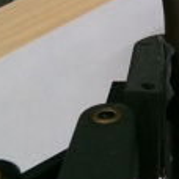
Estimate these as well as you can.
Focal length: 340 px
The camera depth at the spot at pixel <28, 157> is 25.7cm.
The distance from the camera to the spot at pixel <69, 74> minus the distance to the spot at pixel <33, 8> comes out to -9.9cm.
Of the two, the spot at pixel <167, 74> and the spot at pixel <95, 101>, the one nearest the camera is the spot at pixel <167, 74>.
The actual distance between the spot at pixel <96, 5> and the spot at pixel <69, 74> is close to 11.2cm.
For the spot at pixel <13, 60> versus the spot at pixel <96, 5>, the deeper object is the spot at pixel <96, 5>.
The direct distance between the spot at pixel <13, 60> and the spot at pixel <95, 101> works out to 9.3cm.
